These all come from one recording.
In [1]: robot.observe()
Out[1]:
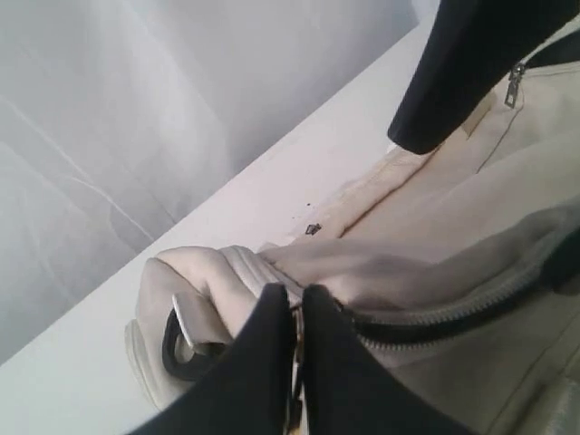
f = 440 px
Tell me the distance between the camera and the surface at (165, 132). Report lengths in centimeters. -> 73.7
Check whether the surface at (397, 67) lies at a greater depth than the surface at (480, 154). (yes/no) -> Yes
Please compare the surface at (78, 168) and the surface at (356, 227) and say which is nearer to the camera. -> surface at (356, 227)
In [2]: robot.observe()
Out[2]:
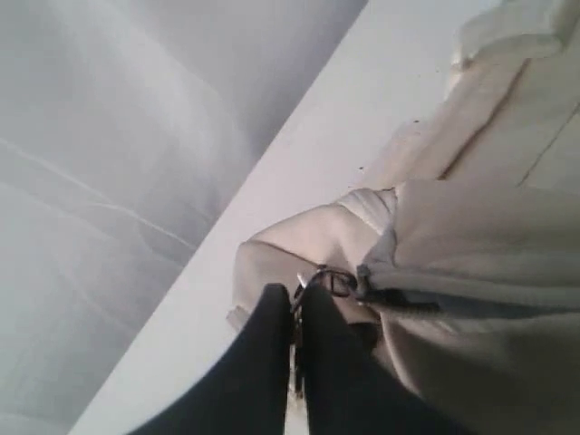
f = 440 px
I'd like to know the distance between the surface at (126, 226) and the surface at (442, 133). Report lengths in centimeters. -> 45.1
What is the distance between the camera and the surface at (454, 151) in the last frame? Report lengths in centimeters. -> 39.5
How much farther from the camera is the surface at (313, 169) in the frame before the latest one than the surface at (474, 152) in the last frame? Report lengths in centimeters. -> 29.5
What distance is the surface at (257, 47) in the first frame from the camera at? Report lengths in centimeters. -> 77.8
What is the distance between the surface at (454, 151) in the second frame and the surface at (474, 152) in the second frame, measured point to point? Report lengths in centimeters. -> 1.7
